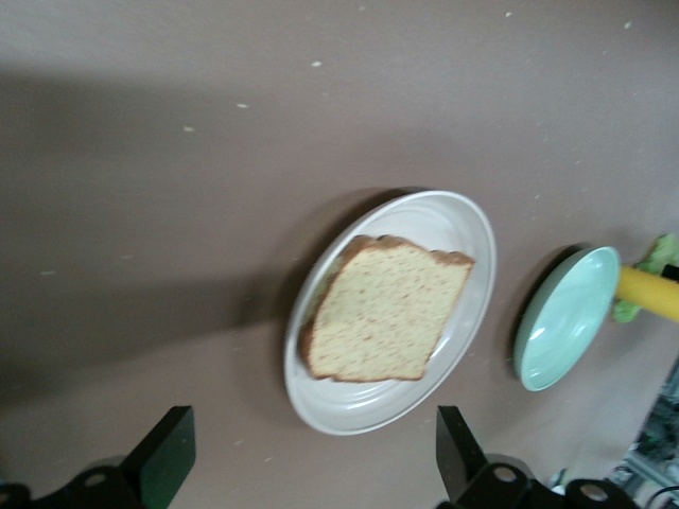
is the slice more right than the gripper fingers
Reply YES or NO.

YES

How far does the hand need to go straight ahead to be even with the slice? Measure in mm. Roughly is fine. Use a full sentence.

To be level with the slice, the gripper must still advance 139mm.

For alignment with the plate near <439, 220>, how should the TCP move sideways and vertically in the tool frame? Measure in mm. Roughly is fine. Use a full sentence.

Pointing the fingers straight at the plate near <439, 220> calls for a shift of 85mm to the right and 79mm up.

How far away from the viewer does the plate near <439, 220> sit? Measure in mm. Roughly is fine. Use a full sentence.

In this image, the depth of the plate near <439, 220> is roughly 317mm.

